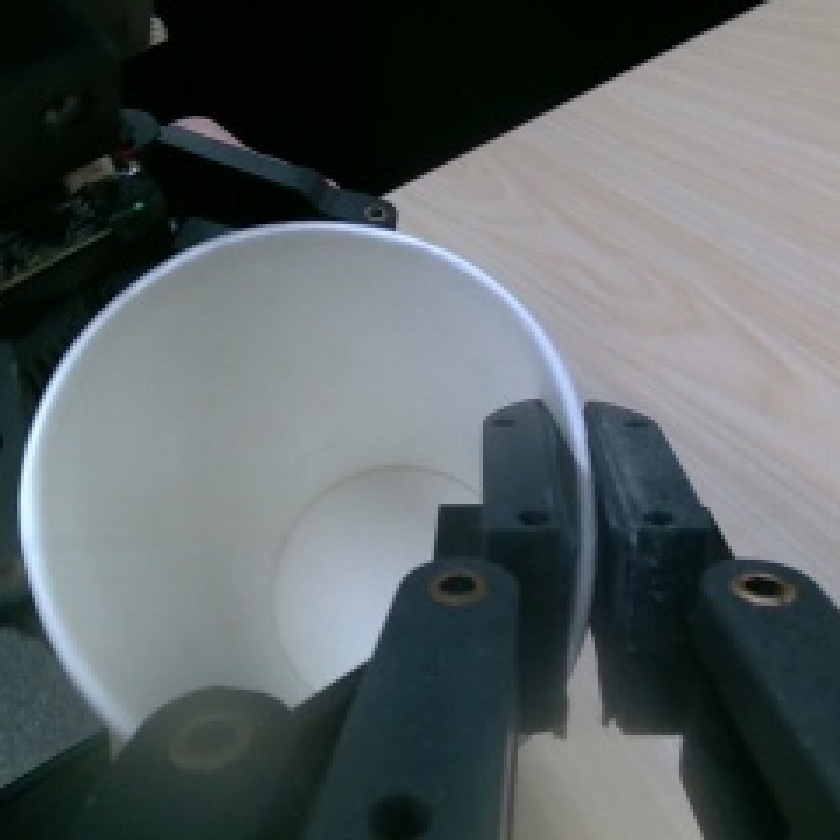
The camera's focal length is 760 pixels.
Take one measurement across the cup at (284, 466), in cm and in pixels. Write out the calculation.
True size ≈ 6.0 cm
Opposite edges: (21, 508), (581, 420)
Apparent size = √((581 − 21)² + (508 − 420)²) = 567 px
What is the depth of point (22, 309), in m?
0.14
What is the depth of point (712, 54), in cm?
48.1
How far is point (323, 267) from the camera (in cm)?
9.4
